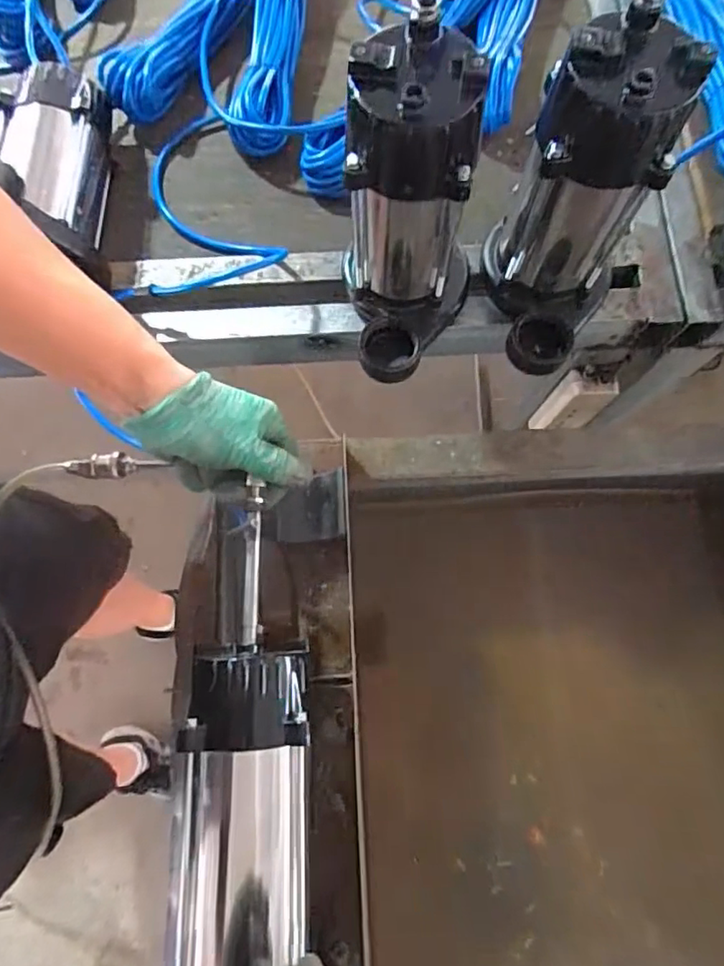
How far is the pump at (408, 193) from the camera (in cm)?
45.1
